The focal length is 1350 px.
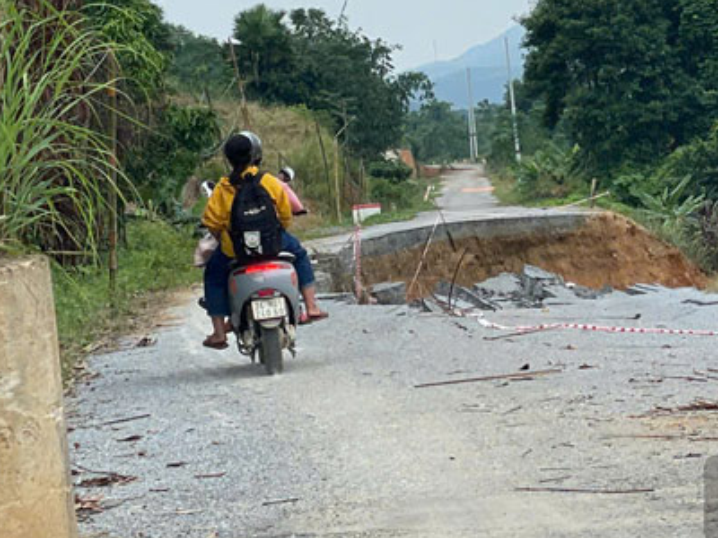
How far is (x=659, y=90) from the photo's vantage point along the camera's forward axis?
46900mm

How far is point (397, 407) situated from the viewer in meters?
8.19

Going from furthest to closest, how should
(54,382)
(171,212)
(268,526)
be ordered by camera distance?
(171,212) > (268,526) > (54,382)

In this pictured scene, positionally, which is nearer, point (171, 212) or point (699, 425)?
point (699, 425)

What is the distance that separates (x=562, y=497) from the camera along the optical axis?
18.6 ft

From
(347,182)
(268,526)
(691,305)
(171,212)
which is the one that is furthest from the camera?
(347,182)

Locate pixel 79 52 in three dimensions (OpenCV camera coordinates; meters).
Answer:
(-1.00, -0.78, 4.89)

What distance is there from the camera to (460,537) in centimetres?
515

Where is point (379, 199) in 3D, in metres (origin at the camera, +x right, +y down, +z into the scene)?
(0.71, -2.35, 45.77)

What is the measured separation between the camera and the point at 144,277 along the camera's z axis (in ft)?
61.6

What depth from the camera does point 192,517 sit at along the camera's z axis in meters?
5.82

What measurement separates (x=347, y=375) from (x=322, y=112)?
3554cm

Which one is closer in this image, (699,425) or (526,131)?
(699,425)

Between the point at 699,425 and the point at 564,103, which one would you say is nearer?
the point at 699,425

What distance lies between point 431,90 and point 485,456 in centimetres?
6745

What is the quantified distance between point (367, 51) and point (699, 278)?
29.6 meters

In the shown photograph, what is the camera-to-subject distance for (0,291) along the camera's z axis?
4.35m

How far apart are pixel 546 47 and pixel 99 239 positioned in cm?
3286

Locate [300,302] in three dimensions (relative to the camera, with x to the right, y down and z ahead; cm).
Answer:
(-43, 24, 1016)

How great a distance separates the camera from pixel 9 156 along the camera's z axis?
15.6 feet

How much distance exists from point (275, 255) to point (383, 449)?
325 cm

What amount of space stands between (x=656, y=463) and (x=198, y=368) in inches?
201

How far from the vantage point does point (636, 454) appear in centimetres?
638
